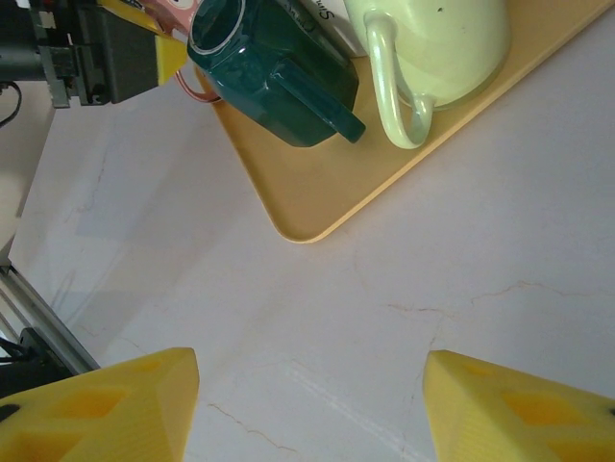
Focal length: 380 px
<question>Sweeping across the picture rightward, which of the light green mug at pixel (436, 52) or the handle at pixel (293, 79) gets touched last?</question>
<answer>the light green mug</answer>
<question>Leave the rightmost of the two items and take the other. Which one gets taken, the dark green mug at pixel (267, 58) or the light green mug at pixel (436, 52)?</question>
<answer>the dark green mug</answer>
